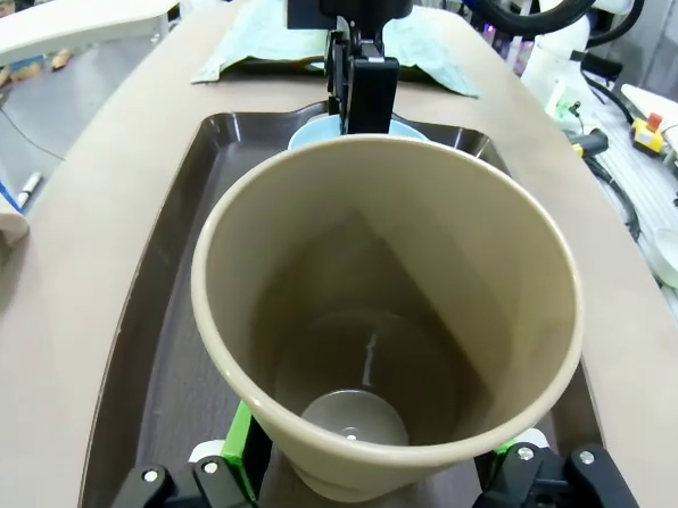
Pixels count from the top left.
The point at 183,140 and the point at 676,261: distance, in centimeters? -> 70.7 cm
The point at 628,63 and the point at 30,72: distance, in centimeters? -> 541.0 cm
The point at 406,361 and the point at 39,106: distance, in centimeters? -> 312.3 cm
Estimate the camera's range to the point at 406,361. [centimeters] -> 17.4 cm
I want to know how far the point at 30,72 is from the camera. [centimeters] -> 264.2 cm
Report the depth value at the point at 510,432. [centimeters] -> 6.3 cm
